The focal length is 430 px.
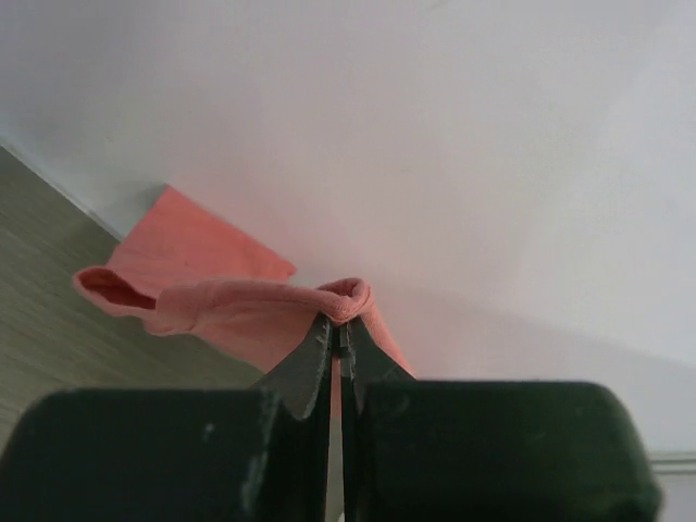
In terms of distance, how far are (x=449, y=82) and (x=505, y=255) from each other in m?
0.22

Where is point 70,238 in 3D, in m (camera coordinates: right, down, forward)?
(-0.343, -0.030, 0.520)

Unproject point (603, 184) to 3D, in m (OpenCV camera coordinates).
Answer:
(0.250, -0.078, 0.417)

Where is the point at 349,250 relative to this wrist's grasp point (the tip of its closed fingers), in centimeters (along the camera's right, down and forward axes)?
(0.4, -3.4, 38.3)

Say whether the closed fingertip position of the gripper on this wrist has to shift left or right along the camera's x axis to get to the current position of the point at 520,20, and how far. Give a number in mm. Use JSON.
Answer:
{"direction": "right", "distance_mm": 134}

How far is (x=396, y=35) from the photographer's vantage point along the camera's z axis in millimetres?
343

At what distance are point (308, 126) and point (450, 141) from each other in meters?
0.14

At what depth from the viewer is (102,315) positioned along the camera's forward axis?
527 millimetres

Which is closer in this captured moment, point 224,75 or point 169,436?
point 169,436

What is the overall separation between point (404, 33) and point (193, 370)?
51.4 cm

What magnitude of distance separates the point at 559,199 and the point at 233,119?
1.119ft

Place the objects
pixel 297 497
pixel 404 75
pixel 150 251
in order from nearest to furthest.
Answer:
pixel 297 497 < pixel 404 75 < pixel 150 251

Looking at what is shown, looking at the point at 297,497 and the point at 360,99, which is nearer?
the point at 297,497

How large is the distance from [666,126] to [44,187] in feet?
2.17

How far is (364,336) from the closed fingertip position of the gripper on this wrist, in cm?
3.8

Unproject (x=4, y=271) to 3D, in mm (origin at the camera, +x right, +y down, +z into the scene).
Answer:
(-368, 9, 452)

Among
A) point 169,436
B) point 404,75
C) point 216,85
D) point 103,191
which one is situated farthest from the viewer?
point 103,191

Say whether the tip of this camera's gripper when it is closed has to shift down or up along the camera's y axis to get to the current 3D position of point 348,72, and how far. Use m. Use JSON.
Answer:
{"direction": "up", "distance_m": 0.185}

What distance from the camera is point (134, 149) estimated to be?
465 mm

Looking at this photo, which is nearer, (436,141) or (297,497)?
(297,497)

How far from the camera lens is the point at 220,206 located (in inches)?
20.03

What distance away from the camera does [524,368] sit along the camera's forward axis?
0.67 meters

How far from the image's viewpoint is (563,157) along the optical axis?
0.40m

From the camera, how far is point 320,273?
57.2cm

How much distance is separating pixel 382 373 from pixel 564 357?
0.64 m

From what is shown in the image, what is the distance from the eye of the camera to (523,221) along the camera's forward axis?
1.521ft

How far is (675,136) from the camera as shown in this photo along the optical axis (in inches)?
14.65
